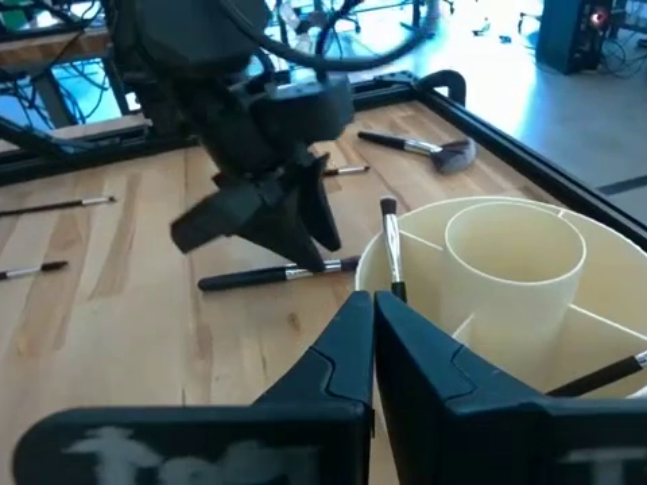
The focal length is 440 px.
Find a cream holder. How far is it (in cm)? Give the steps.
Pixel: (491, 256)
Endpoints: (410, 212), (642, 350)
Span in pixels = √((642 − 410)² + (350 − 212)²) = 270 px
Physical span ≈ 13.7 cm
Distance from the camera = focal length × physical span ÷ span in pixels = 440 × 13.7 ÷ 270 = 22.3 cm
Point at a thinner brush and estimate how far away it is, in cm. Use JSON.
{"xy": [631, 364], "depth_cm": 17.6}
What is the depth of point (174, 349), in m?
0.32
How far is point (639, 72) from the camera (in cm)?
295.7
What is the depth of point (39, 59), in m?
1.38
